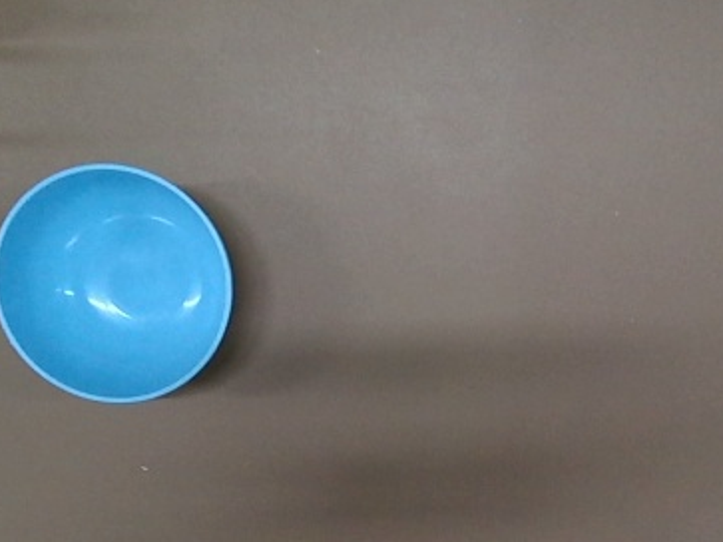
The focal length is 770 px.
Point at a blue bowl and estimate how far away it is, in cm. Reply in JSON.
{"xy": [110, 275], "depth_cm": 47.1}
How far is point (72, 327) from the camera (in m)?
0.464
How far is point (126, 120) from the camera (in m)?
0.469
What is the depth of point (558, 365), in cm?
49.8
